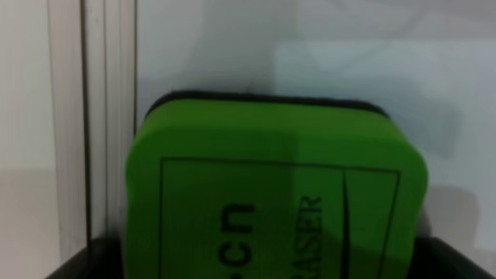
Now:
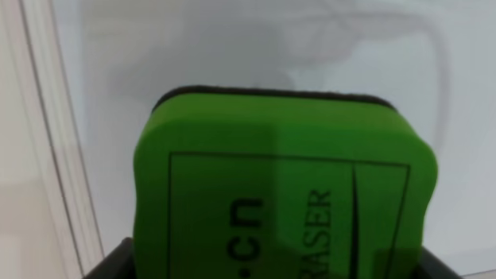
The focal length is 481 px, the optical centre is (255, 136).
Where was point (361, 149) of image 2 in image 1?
moved
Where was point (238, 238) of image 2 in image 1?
moved
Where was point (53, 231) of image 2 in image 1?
[57, 231]
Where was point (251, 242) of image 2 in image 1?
moved
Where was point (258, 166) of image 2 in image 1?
moved
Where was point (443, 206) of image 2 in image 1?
out of view
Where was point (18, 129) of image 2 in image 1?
[34, 51]
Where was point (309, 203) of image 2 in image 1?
moved
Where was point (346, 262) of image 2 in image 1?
moved
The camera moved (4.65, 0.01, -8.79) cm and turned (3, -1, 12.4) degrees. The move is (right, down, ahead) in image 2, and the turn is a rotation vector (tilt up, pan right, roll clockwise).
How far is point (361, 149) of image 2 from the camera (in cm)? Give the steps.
Same point in image 1: it moved, so can't triangulate
Depth ≈ 8.3 cm
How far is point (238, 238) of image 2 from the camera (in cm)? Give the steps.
Same point in image 1: it moved, so can't triangulate
Depth ≈ 8.7 cm
